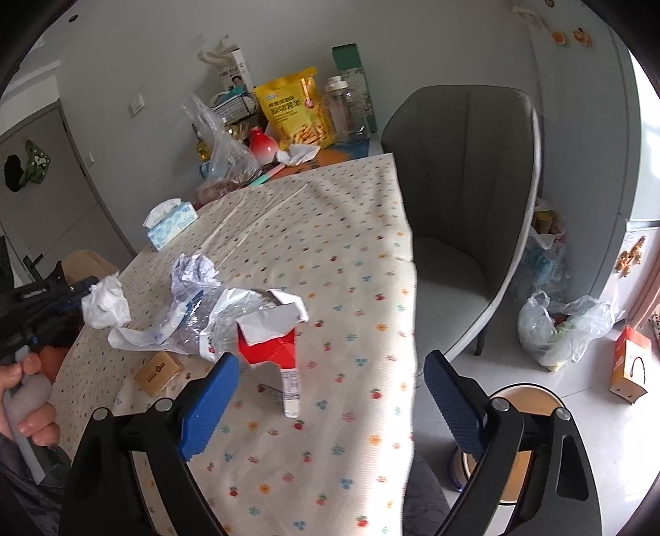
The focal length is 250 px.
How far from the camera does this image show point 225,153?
0.64 metres

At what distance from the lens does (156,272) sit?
43.1 centimetres

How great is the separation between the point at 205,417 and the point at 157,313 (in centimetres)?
32.1

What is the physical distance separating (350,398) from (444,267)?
0.56 m

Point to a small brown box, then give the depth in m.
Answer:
(159, 371), 0.187 m

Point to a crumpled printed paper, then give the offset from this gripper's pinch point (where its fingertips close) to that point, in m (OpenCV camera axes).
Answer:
(196, 270), offset (-0.162, -0.051, 0.145)

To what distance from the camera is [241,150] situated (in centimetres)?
66.7

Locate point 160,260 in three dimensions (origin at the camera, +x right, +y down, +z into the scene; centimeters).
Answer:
(-37.5, -4.9, 47.0)

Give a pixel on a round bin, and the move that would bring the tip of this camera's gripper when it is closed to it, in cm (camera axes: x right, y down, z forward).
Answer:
(529, 401), offset (42.3, 21.6, 23.8)

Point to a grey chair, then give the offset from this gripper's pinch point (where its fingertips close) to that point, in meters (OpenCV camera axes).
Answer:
[461, 205], offset (0.351, -0.243, 0.464)

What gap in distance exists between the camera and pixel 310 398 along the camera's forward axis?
167 millimetres

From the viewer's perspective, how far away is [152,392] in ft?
0.59

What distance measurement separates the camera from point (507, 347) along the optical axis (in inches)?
31.39

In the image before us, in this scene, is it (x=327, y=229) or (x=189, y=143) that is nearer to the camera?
(x=327, y=229)

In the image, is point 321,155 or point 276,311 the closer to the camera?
point 276,311

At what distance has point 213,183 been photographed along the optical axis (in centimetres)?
63.5

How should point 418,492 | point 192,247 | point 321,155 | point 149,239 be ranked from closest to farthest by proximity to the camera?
point 418,492 → point 192,247 → point 149,239 → point 321,155

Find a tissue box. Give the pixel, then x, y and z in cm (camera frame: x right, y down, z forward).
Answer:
(171, 222), at (-39.4, -14.9, 52.8)

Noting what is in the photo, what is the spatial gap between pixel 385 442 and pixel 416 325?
0.42 meters

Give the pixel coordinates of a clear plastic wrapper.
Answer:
[198, 322]

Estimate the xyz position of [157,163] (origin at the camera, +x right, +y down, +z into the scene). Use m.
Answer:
(-0.954, -0.659, 1.045)

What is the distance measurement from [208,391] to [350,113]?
0.80 metres

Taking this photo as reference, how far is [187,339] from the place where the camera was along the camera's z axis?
19.6 cm
